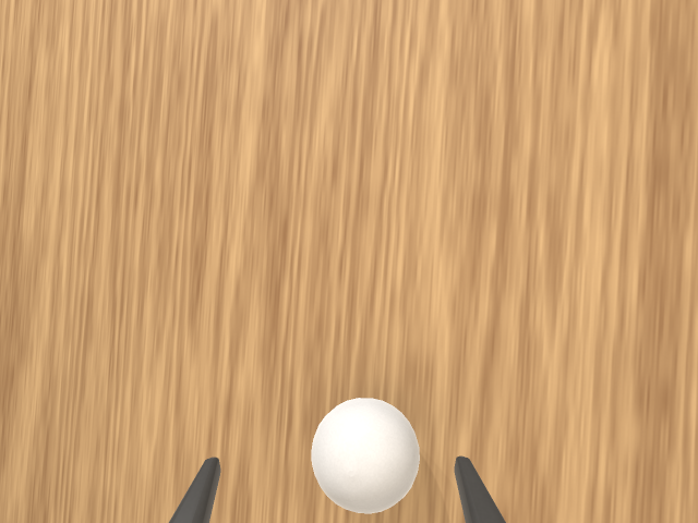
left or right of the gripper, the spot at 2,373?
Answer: left
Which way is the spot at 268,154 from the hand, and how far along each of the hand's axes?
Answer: 31 millimeters to the left, 35 millimeters up, 133 millimeters forward
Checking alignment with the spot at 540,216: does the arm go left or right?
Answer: right
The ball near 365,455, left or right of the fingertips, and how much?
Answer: 9 millimeters to the right
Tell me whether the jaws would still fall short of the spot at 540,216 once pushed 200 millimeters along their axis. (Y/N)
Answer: N
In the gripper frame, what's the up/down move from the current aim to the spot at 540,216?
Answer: 25 millimeters up
